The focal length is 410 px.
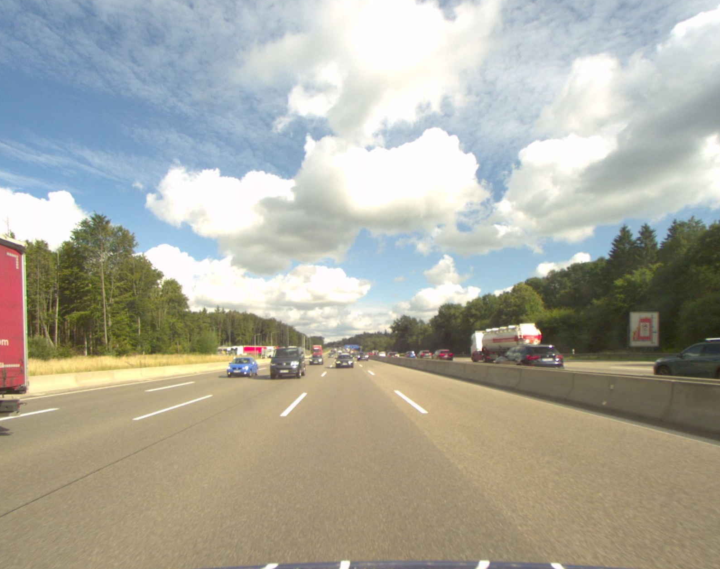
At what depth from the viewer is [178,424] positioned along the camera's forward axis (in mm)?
9621

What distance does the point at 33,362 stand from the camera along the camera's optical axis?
26.8ft

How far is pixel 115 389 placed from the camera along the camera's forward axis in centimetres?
2042

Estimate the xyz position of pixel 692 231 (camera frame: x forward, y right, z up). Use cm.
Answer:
(6095, 4605, 671)

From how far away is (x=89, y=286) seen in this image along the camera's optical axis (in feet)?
239

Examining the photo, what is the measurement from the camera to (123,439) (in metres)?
7.89

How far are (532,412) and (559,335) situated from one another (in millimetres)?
64376

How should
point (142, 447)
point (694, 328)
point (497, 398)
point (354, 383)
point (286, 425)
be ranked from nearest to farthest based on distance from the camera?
point (142, 447) → point (286, 425) → point (497, 398) → point (354, 383) → point (694, 328)

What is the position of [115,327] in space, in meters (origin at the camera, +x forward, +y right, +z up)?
(74.82, -45.71, -8.25)

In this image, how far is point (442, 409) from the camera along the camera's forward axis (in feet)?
35.7

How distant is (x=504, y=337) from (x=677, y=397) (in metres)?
35.7

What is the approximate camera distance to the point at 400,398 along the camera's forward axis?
44.0ft

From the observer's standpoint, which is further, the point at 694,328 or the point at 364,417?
the point at 694,328

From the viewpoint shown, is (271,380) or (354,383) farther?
(271,380)

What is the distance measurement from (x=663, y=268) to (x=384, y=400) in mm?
64538

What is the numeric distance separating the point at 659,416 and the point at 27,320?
504 inches

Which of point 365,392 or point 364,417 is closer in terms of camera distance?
point 364,417

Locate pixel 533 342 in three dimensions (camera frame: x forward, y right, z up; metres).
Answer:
(38.22, 15.97, -5.61)

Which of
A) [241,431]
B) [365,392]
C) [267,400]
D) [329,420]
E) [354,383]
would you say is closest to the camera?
[241,431]

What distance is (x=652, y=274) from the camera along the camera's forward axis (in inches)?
2703

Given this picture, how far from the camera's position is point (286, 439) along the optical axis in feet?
25.1

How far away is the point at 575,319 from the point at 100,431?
235ft

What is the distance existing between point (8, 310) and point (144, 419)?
4.32 meters
